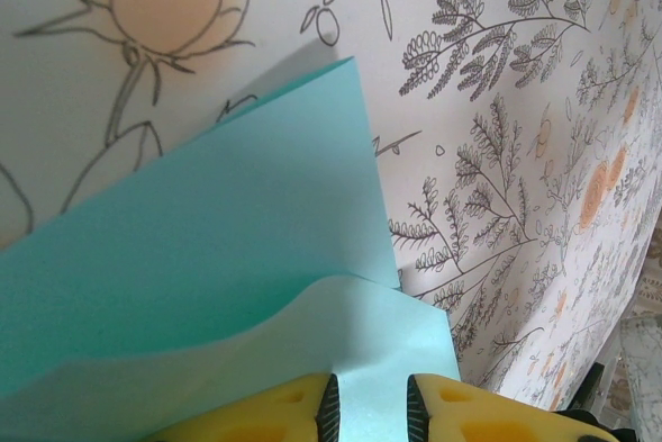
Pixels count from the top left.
- Depth estimate for the paper at (206, 242), please.
(A) 11 centimetres
(B) 6 centimetres
- B
- Please tell me how far I should go up or down in the gripper frame to center on the paper at (206, 242).
(A) 4 centimetres down
(B) 4 centimetres up
- B
- Left or right: which way must the jaws travel to line up with the paper at (206, 242)?
(A) left
(B) right
- A
